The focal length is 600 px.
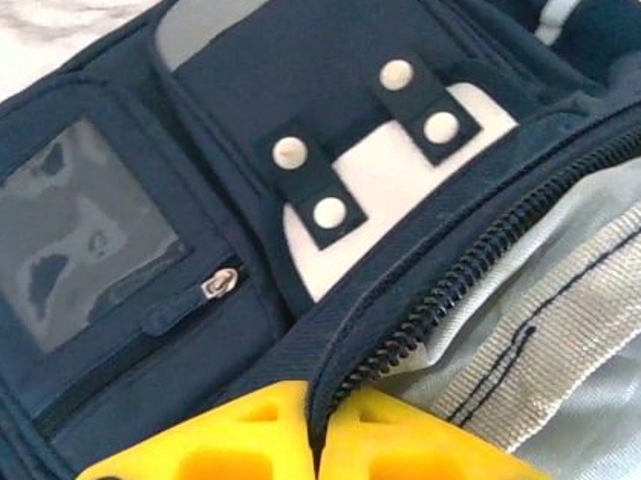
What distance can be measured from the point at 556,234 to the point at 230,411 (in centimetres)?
5.5

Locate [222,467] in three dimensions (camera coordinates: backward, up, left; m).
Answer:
(-0.072, -0.027, 0.012)

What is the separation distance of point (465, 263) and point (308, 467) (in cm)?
3.8

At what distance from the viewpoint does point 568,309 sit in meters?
0.086

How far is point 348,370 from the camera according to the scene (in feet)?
0.266

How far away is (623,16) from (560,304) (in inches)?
8.85

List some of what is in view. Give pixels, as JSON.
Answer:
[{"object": "clear window", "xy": [69, 234]}]

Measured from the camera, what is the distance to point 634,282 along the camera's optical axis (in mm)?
85

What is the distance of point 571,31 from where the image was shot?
0.877ft

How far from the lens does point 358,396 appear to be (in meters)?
0.086

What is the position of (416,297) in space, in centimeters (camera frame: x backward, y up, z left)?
(-8.6, -0.8, -1.4)

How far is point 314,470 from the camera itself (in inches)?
2.71

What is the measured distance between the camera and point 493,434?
0.085 m

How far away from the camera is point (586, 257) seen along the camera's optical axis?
8.8 centimetres
